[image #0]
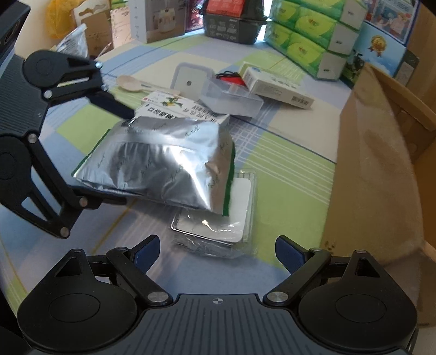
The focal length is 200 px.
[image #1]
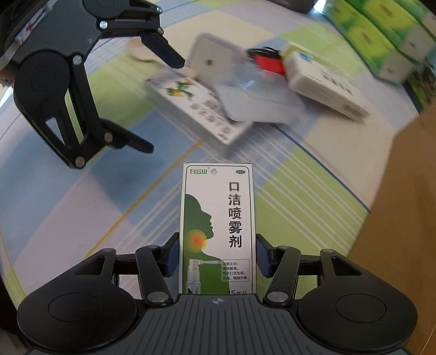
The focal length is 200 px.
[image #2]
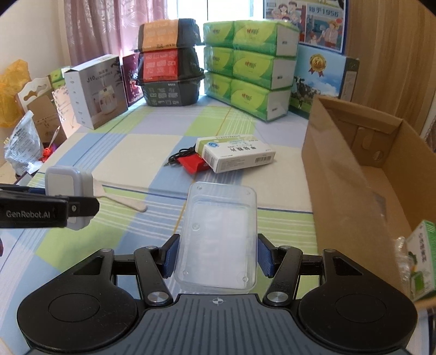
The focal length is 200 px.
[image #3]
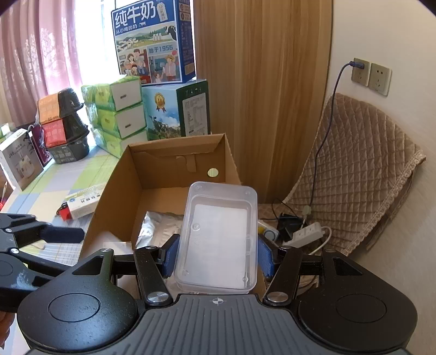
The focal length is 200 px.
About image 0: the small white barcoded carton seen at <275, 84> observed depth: 0.27 m.
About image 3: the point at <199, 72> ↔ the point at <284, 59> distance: 0.30 m.
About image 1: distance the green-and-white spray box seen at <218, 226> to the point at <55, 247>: 0.17 m.
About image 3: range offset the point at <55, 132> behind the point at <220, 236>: 0.38 m.
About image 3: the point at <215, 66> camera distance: 0.58 m.
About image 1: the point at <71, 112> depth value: 0.19 m.
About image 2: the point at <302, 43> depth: 0.39 m.
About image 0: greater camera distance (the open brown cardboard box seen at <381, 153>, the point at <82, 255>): The open brown cardboard box seen at <381, 153>.
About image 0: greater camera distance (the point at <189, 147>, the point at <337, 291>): The point at <189, 147>.
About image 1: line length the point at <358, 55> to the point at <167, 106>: 0.39 m.
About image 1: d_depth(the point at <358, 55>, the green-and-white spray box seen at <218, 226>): 0.14 m.
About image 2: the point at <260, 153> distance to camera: 0.33 m.
